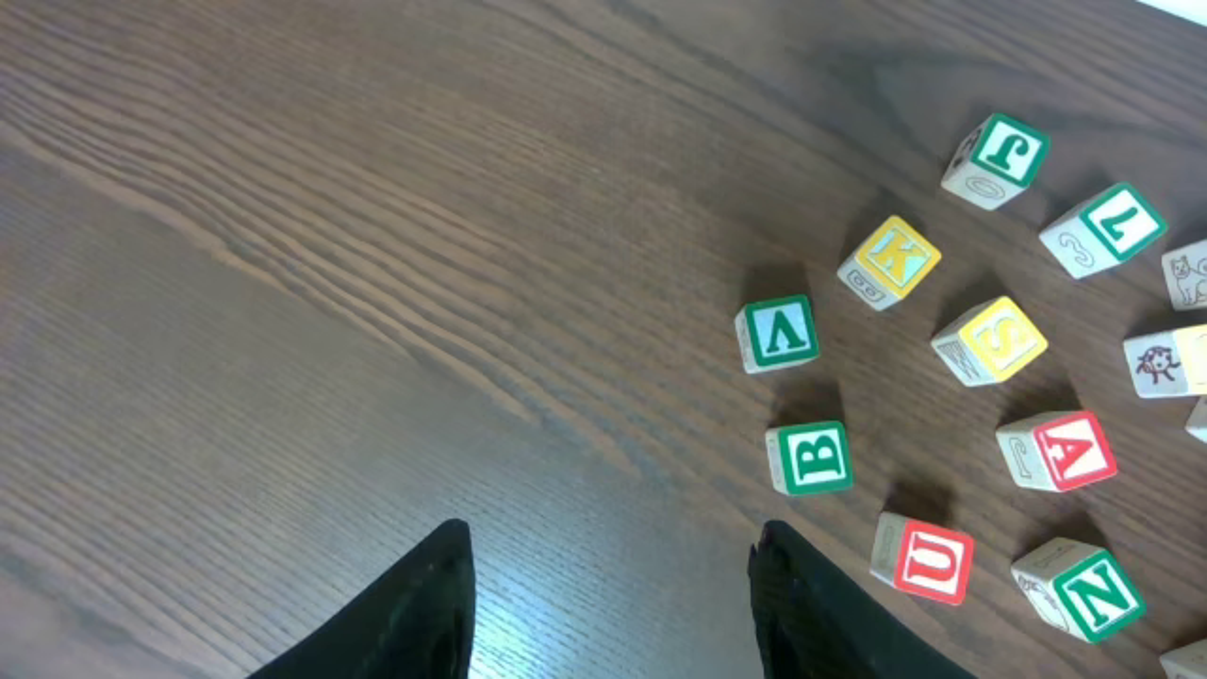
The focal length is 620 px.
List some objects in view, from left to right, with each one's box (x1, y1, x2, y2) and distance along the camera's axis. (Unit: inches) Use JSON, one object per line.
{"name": "alphabet block", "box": [736, 294, 820, 373], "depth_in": 11.2}
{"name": "alphabet block", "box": [766, 422, 854, 496], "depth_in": 10.8}
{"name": "alphabet block", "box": [837, 217, 941, 311], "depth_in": 11.3}
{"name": "alphabet block", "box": [871, 513, 975, 605], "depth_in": 10.5}
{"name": "alphabet block", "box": [932, 296, 1049, 387], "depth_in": 11.0}
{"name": "alphabet block", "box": [941, 113, 1050, 211], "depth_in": 11.4}
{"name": "alphabet block", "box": [996, 411, 1116, 492], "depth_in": 10.6}
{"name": "alphabet block", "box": [1011, 538, 1147, 643], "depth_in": 10.2}
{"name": "alphabet block", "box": [1039, 183, 1167, 279], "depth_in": 11.1}

